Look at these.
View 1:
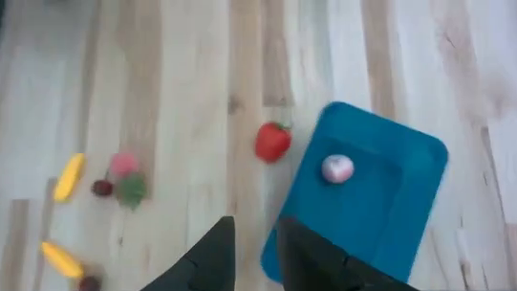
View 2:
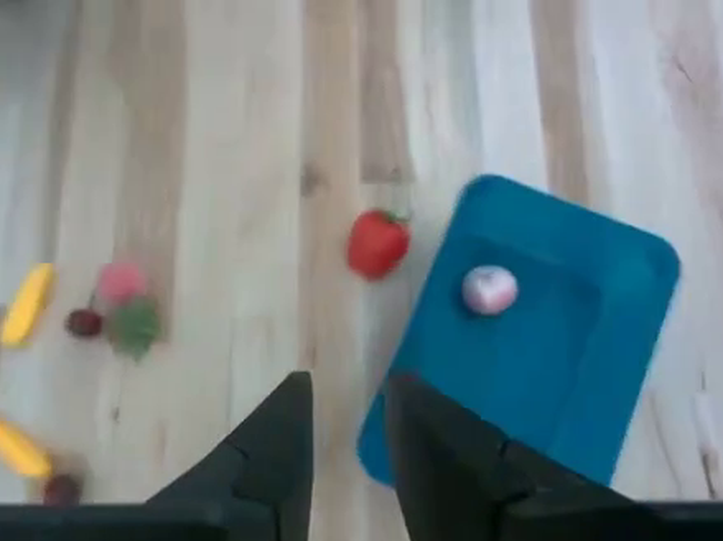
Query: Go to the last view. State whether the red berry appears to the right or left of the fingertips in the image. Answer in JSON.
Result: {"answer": "left"}
